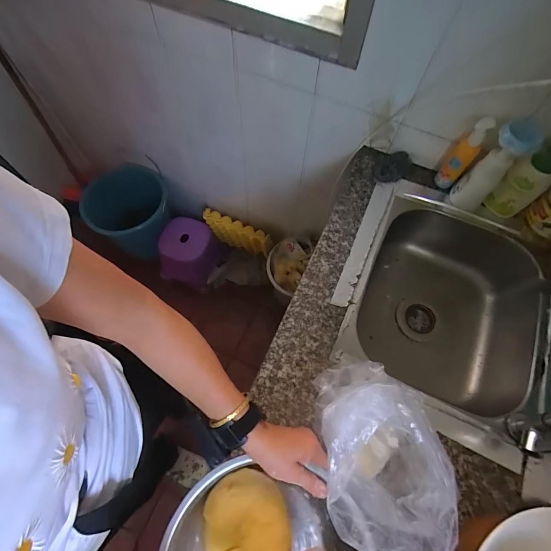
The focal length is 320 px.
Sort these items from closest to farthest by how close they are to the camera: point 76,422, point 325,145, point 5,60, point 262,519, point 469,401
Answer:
point 76,422 → point 262,519 → point 469,401 → point 325,145 → point 5,60

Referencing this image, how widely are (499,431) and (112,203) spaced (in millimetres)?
1581

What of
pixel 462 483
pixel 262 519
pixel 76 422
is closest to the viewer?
pixel 76 422

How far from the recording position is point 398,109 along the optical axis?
64.0cm

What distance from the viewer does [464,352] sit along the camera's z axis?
71.2 cm

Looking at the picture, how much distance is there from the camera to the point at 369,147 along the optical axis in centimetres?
73.0

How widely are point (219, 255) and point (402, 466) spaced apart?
110.5cm

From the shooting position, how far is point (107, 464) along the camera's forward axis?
361 mm

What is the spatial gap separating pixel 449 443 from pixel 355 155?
24.46 inches

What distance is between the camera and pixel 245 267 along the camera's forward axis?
137.7 cm

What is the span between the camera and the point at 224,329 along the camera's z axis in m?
1.297

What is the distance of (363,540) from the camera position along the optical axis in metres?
0.341

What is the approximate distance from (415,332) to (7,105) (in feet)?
5.174

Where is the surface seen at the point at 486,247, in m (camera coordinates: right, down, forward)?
(0.617, -0.083, 0.930)

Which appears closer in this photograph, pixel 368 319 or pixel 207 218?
pixel 368 319

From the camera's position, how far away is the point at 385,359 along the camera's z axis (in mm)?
718

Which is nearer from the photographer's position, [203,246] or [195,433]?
[195,433]

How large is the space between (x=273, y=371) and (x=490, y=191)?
0.562 m

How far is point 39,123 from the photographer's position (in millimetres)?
1271

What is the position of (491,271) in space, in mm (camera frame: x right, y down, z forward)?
(633, -12, 931)

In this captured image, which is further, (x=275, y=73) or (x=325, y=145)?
(x=325, y=145)

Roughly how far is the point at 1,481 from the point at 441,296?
2.648 feet

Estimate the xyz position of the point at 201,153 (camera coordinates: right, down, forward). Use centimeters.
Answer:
(-29.4, -48.3, 125.7)
